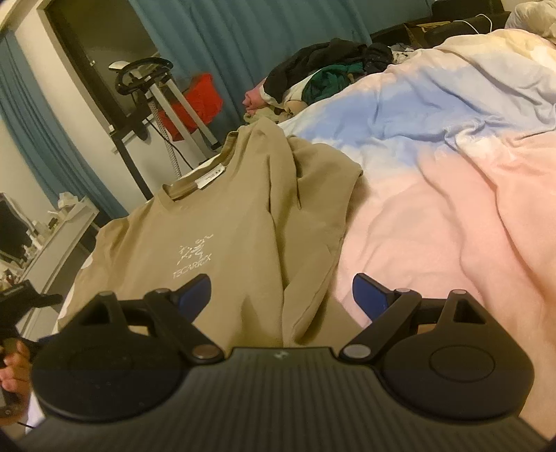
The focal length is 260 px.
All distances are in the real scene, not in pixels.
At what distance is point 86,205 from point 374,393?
1.88m

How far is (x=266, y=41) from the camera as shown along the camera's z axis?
1187 mm

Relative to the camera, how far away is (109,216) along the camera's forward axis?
1567mm

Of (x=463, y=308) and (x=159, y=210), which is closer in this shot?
(x=463, y=308)

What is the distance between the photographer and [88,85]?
49.15 inches

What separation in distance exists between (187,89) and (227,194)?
0.92 metres

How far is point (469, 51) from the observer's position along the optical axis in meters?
0.28

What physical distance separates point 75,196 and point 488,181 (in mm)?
2029

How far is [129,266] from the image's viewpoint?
34.4 centimetres

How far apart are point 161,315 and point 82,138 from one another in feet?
6.41

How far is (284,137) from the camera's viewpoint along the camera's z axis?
306mm

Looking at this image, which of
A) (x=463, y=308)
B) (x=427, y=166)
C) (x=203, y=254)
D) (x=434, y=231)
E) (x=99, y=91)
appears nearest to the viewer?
(x=463, y=308)

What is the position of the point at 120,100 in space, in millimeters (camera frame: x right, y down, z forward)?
(-1134, -814, 1411)

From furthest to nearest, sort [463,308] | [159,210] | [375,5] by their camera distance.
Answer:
[375,5] > [159,210] > [463,308]

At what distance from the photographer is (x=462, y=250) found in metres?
0.14

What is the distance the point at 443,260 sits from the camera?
0.14 m

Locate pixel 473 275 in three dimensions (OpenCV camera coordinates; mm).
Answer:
(116, 36, 122)

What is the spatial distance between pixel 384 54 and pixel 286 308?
1.16 m

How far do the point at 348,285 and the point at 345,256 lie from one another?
0.087 ft

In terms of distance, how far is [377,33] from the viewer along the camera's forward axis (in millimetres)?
1186

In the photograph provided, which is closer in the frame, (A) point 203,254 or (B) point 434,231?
(B) point 434,231

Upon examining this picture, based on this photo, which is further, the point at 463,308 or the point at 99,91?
the point at 99,91

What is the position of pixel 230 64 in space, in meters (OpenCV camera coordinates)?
(-0.289, -0.844, 1.234)
